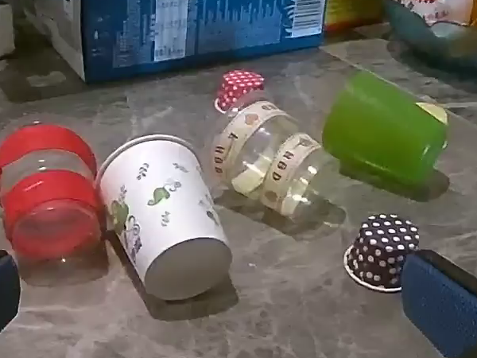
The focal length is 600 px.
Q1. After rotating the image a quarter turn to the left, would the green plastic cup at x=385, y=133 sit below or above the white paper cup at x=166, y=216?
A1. above

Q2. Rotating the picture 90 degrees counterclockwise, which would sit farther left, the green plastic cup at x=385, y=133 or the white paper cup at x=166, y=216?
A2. the green plastic cup

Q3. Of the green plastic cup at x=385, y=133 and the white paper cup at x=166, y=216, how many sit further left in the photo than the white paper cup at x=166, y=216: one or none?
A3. none

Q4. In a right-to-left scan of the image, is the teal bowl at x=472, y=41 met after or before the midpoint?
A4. before

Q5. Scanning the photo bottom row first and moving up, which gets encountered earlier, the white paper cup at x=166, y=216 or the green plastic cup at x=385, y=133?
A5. the white paper cup

